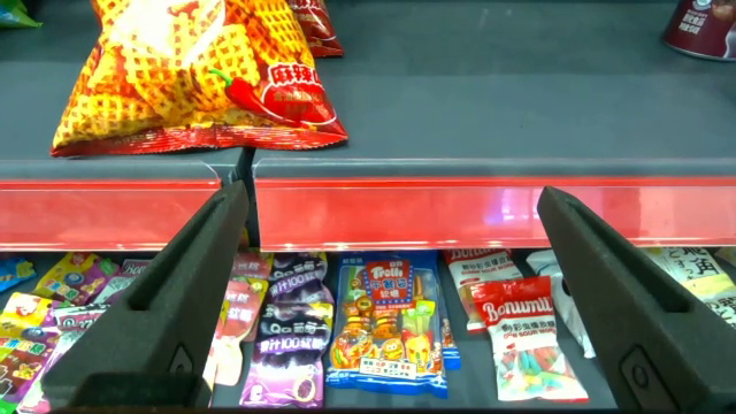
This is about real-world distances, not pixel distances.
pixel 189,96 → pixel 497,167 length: 200mm.
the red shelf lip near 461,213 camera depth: 256mm.
